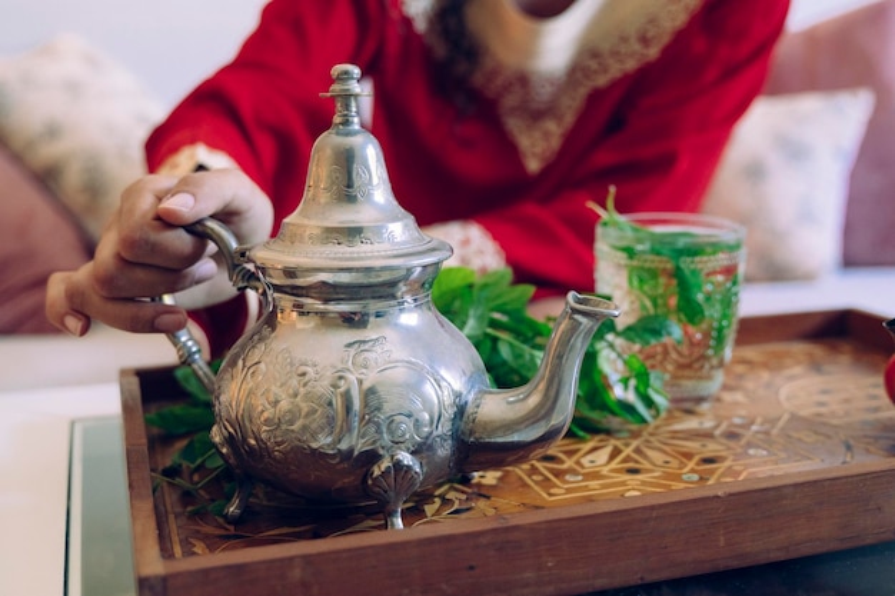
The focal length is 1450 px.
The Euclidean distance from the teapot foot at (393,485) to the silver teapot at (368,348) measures 7.0 centimeters.
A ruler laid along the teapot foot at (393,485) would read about 3.8 centimeters.
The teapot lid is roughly 10.2 centimeters across.
